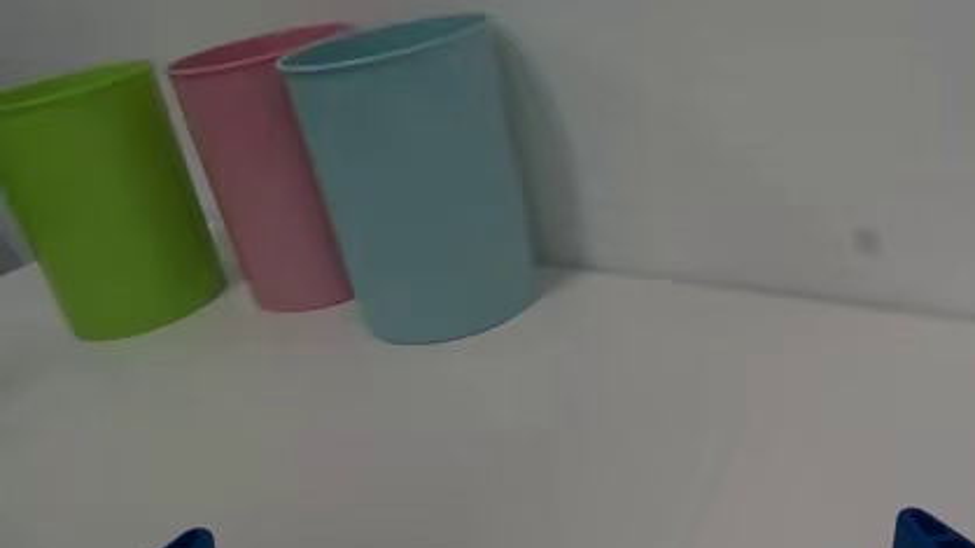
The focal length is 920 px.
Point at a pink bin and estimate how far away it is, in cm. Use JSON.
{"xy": [264, 164], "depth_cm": 69.6}
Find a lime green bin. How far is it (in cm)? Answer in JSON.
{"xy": [108, 201], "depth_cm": 76.1}
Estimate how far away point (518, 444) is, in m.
0.54
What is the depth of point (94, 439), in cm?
64.8
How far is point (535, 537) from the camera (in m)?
0.46
